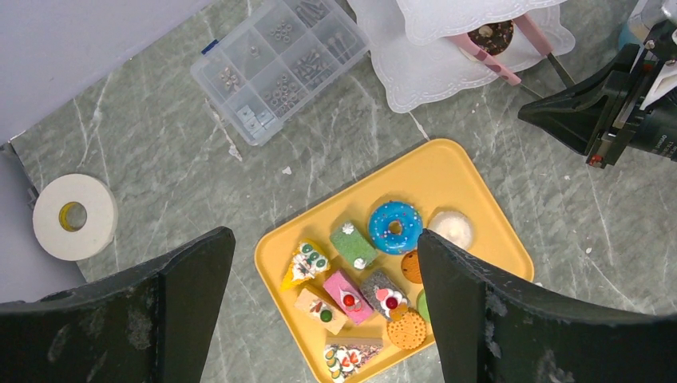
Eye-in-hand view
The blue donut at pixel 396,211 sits 28.5 cm from the gripper's fingertips.
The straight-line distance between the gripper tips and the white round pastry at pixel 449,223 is 30.4 cm.
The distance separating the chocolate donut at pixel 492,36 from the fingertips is 40.6 cm.
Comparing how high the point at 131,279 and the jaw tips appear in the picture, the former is lower.
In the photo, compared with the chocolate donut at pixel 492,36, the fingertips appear lower.
